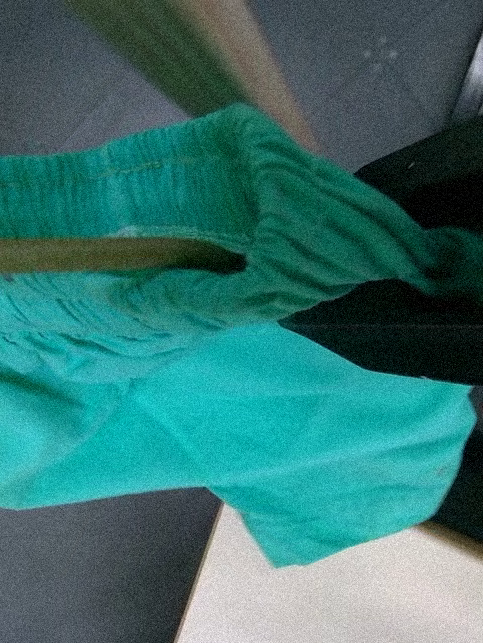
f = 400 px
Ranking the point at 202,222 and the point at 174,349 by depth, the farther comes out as the point at 174,349.
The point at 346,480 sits 17.7 cm from the camera.
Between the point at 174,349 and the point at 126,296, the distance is 3.8 cm.
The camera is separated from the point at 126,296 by 7.2 cm.
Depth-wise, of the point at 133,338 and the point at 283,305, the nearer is the point at 283,305.
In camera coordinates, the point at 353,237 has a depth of 6.1 cm.
